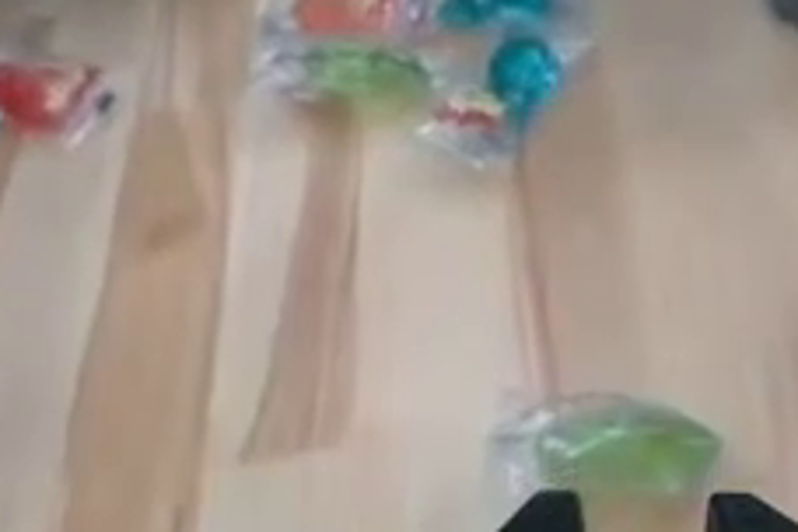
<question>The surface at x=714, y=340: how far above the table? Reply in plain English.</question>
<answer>The surface at x=714, y=340 is 0.000 metres above the table.</answer>
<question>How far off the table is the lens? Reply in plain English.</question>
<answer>The camera is 0.241 metres above the table.</answer>
